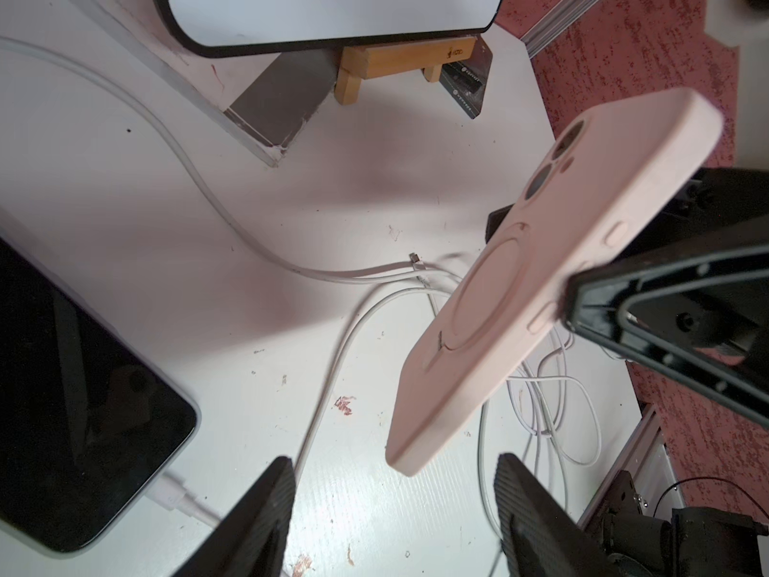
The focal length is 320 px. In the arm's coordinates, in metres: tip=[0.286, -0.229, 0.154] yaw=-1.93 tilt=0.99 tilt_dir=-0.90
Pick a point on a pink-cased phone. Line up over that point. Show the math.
Pink-cased phone: pixel (624, 157)
Going straight down, the gripper lands at: (255, 436)
Offset right in the image ≈ 0.032 m
Offset up in the image ≈ 0.078 m
Image right, in the arm's axes = (cos(yaw), sin(yaw)) = (cos(-1.93), sin(-1.93)) = (-0.352, -0.936)
Image up, in the arm's axes = (-sin(yaw), cos(yaw)) = (0.936, -0.352)
Move = offset right × image right + offset up × image up = 0.032 × (-0.352, -0.936) + 0.078 × (0.936, -0.352) = (0.062, -0.057) m
Target = tip + move = (0.286, -0.229) + (0.062, -0.057) = (0.348, -0.286) m
Distance to move = √(0.062² + (-0.057)²) = 0.084 m
Lined up before moving (within 0.02 m)? 0.084 ≥ 0.02, so no
